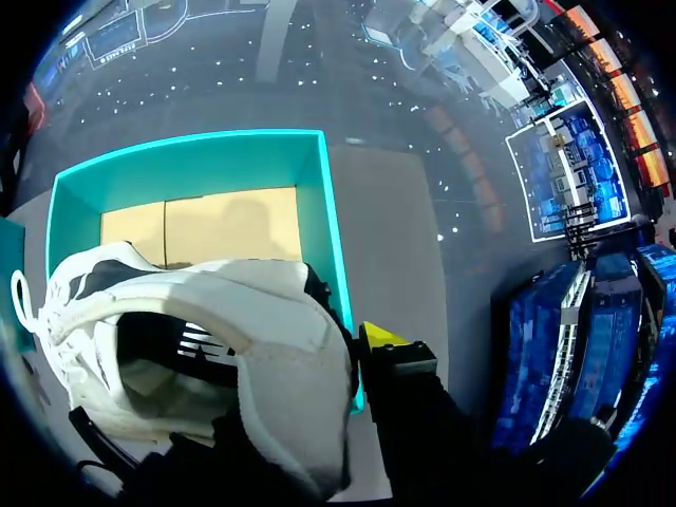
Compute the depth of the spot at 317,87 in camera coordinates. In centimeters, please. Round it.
Somewhere near 39 centimeters.
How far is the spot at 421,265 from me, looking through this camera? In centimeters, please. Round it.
Maybe 41 centimeters.
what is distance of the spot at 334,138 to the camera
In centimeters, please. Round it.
Looks like 39 centimeters.
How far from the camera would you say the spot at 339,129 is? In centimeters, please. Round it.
40 centimeters, roughly.
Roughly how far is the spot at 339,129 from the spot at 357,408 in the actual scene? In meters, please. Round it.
Straight line: 0.44 meters.
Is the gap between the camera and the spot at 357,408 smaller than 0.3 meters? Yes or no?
yes
